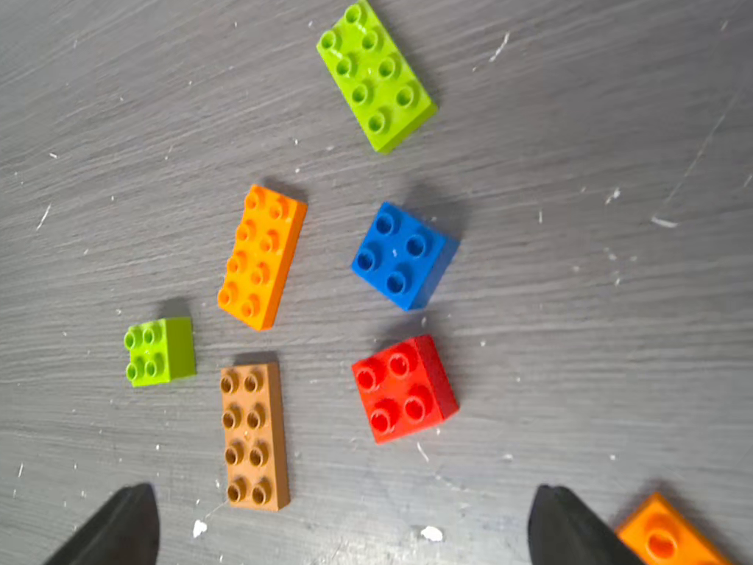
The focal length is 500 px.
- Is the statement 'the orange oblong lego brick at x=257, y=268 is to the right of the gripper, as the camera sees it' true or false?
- False.
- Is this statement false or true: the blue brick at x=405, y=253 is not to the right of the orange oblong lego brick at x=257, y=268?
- False.
